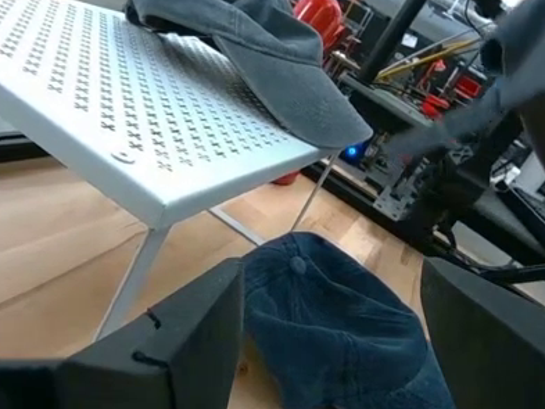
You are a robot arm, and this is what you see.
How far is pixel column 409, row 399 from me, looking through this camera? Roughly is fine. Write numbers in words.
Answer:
three hundred forty millimetres
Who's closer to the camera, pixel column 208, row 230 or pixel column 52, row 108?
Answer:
pixel column 52, row 108
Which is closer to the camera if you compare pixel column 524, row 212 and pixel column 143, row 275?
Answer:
pixel column 143, row 275
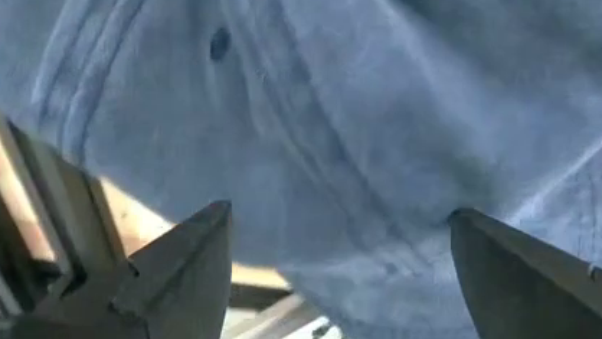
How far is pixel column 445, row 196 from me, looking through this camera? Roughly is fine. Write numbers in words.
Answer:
one hundred eleven millimetres
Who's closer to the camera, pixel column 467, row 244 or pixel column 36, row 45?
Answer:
pixel column 467, row 244
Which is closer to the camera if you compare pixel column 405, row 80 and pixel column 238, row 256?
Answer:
pixel column 405, row 80
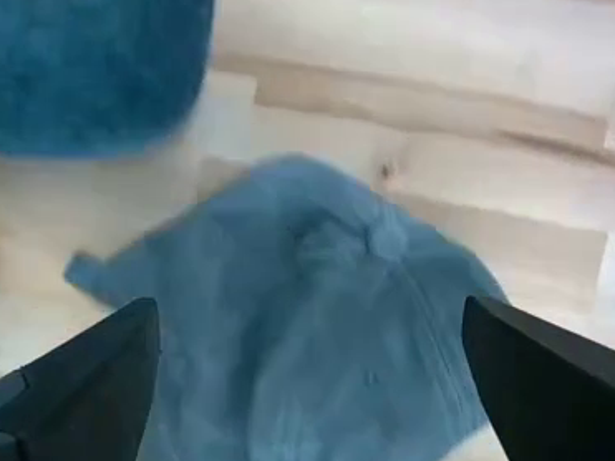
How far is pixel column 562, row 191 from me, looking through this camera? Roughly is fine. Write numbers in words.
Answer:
three hundred three millimetres
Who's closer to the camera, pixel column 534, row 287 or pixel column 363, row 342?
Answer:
pixel column 363, row 342
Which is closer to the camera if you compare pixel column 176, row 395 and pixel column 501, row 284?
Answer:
pixel column 176, row 395
